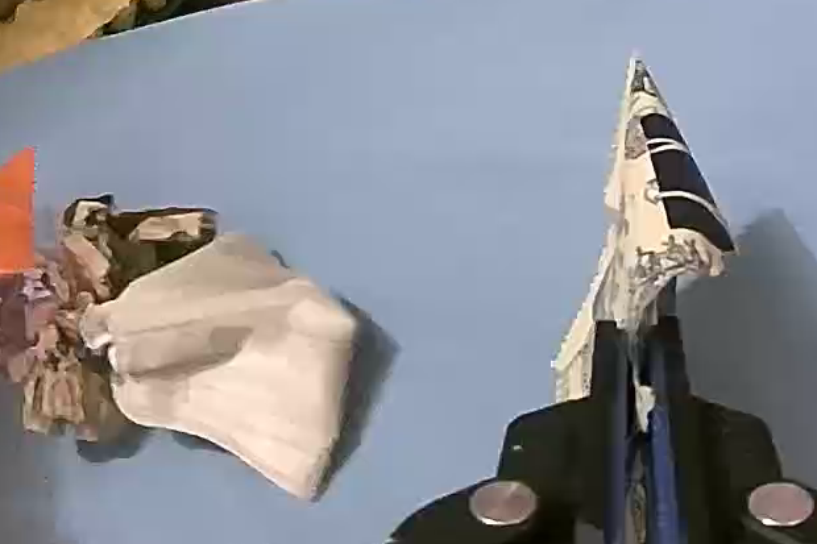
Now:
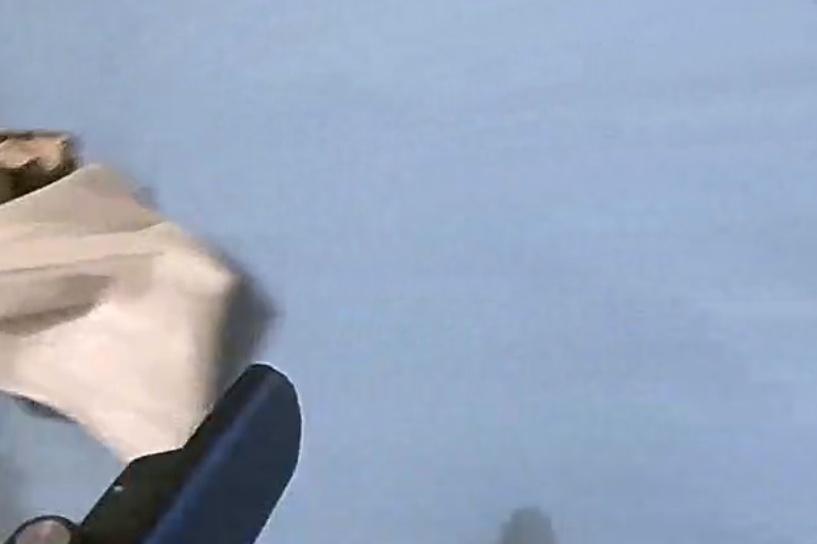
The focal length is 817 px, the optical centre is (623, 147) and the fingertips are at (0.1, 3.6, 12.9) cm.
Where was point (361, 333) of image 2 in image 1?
[470, 363]
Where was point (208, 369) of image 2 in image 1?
[338, 400]
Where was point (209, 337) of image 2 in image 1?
[337, 373]
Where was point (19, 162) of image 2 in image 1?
[162, 236]
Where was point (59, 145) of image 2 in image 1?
[198, 219]
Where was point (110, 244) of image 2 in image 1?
[248, 300]
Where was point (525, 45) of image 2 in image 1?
[611, 96]
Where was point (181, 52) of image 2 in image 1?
[300, 126]
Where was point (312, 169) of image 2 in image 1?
[424, 224]
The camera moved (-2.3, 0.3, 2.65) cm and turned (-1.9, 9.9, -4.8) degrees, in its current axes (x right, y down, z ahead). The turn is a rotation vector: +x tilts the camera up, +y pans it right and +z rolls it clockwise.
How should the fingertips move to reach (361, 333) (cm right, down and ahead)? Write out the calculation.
In image 1: (470, 363)
Lens distortion: too large to triangulate
Depth by eye ≈ 20.5 cm
Right of the camera ≈ -7.0 cm
Down from the camera ≈ 4.9 cm
Offset = (right, down, depth) − fingertips = (-7.0, 4.9, 20.5) − (0.1, 3.6, 12.9) = (-7.1, 1.3, 7.6) cm
If I closed now, would that point be between the fingertips? no
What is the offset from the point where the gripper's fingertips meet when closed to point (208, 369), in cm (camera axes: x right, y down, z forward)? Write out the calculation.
In image 1: (338, 400)
Lens distortion: too large to triangulate
Depth by eye ≈ 18.1 cm
Right of the camera ≈ -10.4 cm
Down from the camera ≈ 5.6 cm
Offset = (right, down, depth) − fingertips = (-10.4, 5.6, 18.1) − (0.1, 3.6, 12.9) = (-10.5, 2.0, 5.2) cm
If I closed now, would that point be between the fingertips? no
